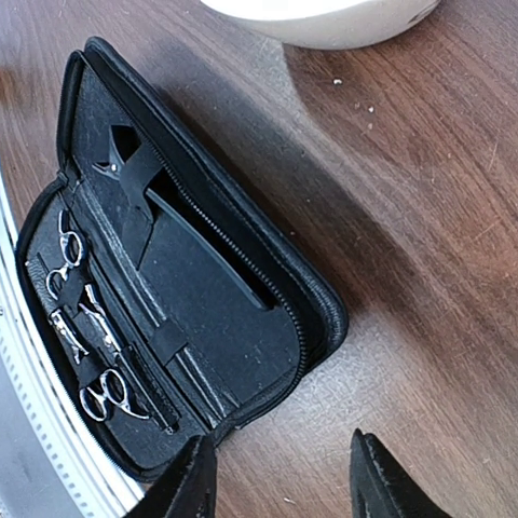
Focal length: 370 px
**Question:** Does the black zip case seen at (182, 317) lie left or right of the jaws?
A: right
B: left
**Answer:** B

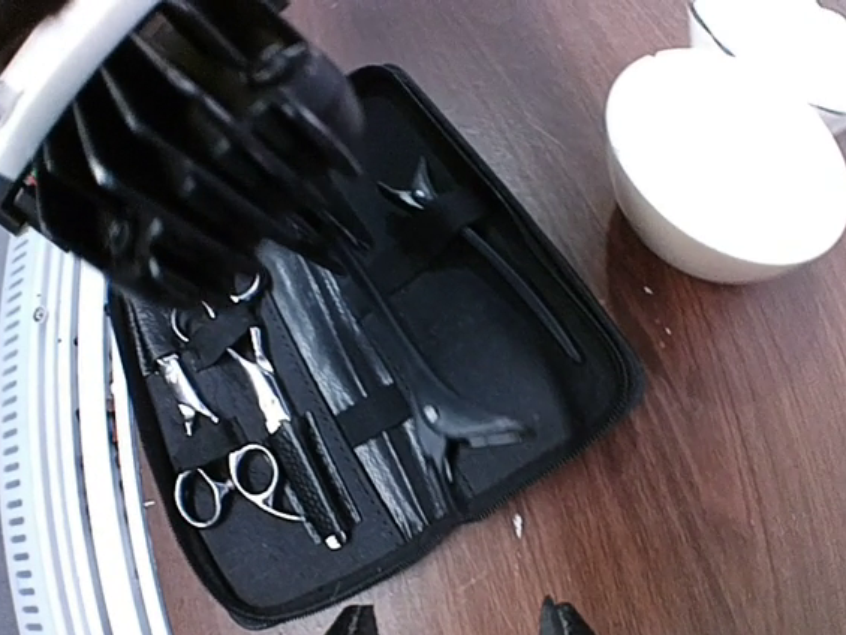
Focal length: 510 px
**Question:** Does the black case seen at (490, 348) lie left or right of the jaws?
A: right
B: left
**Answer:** A

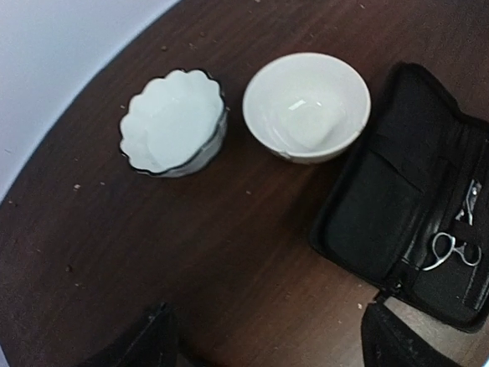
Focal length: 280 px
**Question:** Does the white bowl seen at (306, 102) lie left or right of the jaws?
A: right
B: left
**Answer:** A

